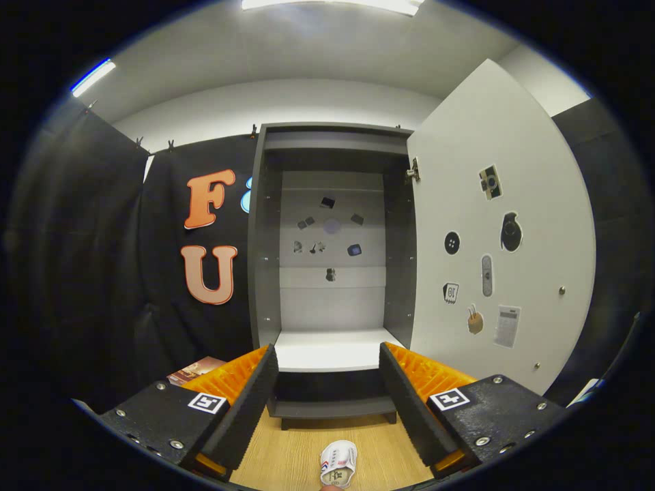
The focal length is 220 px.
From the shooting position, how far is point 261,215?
480 millimetres

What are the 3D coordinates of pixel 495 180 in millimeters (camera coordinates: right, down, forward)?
(216, -100, 217)

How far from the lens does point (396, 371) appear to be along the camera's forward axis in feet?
0.332

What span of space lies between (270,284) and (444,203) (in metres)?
0.457

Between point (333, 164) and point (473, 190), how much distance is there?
45.4 cm

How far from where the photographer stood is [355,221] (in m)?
0.736

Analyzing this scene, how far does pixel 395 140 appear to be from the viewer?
494 mm

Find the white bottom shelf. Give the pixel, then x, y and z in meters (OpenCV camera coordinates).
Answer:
(331, 348), at (0.009, 0.310, 0.528)

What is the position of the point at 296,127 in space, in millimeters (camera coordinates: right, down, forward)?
(-75, -327, 468)

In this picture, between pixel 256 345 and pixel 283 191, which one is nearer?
pixel 256 345

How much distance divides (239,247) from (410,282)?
2.149 feet

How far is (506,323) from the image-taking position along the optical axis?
0.190 m

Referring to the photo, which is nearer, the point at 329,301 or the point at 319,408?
the point at 319,408

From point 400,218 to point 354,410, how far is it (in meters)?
0.622

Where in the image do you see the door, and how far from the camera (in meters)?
(500, 225), 0.218 meters

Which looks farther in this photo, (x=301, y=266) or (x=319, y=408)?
(x=301, y=266)

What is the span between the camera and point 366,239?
0.730 m

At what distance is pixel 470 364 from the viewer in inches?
9.25

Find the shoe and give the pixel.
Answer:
(339,464)

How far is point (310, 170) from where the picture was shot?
74.3 centimetres

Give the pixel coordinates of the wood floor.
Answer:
(289, 459)
